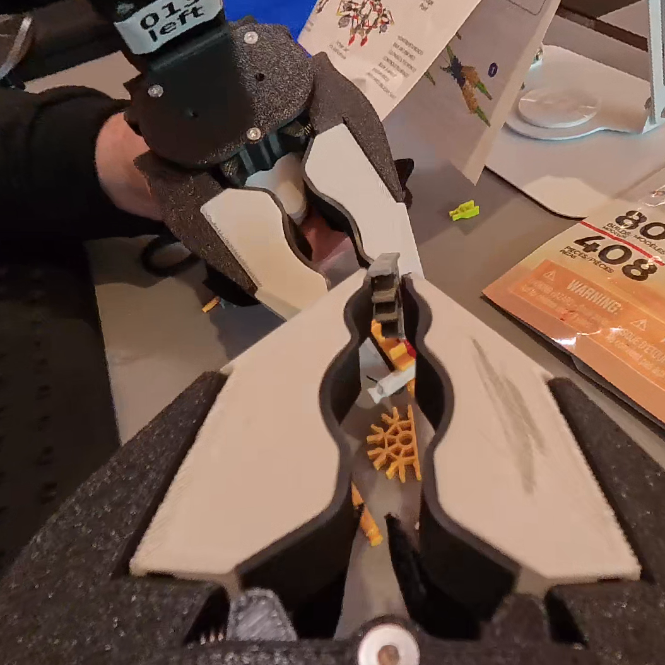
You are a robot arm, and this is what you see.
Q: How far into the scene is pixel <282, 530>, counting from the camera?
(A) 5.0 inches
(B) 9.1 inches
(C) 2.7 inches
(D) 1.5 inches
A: C
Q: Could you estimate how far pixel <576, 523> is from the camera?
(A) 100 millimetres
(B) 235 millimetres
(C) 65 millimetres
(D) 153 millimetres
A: C
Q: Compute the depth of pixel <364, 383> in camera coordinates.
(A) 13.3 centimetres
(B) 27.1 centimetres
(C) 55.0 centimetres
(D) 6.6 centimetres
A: B
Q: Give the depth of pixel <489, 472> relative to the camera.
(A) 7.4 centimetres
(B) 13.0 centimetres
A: A
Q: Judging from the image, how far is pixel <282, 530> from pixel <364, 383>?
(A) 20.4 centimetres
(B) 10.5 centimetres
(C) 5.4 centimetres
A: A
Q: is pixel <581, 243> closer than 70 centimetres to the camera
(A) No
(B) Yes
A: B
